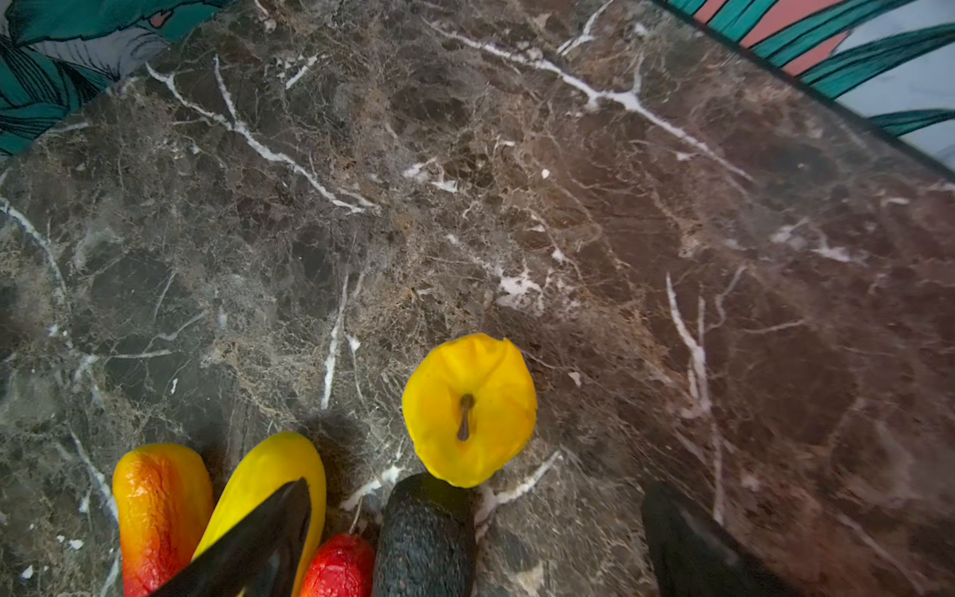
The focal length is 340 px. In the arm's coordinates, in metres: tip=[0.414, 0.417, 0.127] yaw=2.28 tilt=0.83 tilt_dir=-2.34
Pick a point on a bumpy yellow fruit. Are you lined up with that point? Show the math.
Bumpy yellow fruit: pixel (469, 401)
Spot straight below the gripper: (482, 475)
Offset right in the picture ≈ -0.005 m
Offset up in the picture ≈ 0.028 m
Picture right, in the arm's axes = (cos(yaw), sin(yaw)) = (cos(2.28), sin(2.28)) = (-0.651, 0.759)
Picture up, in the arm's axes = (-sin(yaw), cos(yaw)) = (-0.759, -0.651)
Move = offset right × picture right + offset up × picture up = -0.005 × (-0.651, 0.759) + 0.028 × (-0.759, -0.651) = (-0.018, -0.022) m
Target = tip + move = (0.414, 0.417) + (-0.018, -0.022) = (0.396, 0.395) m
Length of the move = √((-0.018)² + (-0.022)²) = 0.028 m
Lined up (within 0.02 m)? 0.028 ≥ 0.02, so no
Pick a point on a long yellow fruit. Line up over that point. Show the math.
Long yellow fruit: pixel (283, 458)
Spot straight below the gripper: (482, 475)
Offset right in the picture ≈ -0.104 m
Offset up in the picture ≈ 0.005 m
Picture right, in the arm's axes = (cos(yaw), sin(yaw)) = (cos(2.28), sin(2.28)) = (-0.651, 0.759)
Picture up, in the arm's axes = (-sin(yaw), cos(yaw)) = (-0.759, -0.651)
Move = offset right × picture right + offset up × picture up = -0.104 × (-0.651, 0.759) + 0.005 × (-0.759, -0.651) = (0.064, -0.082) m
Target = tip + move = (0.414, 0.417) + (0.064, -0.082) = (0.478, 0.335) m
Length of the move = √(0.064² + (-0.082)²) = 0.104 m
Already lined up (within 0.02 m)? 0.104 ≥ 0.02, so no
